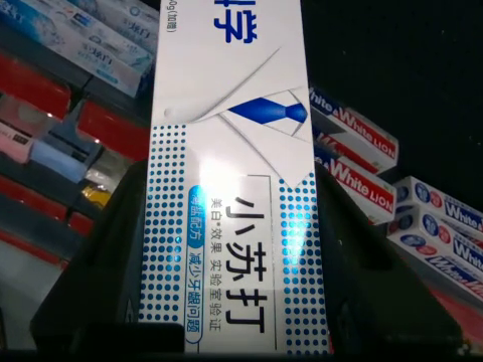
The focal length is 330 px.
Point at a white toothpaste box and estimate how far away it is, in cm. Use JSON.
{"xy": [419, 231], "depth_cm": 38.6}
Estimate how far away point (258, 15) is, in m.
0.118
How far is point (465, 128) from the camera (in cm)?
54.8
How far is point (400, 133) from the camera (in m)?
0.511
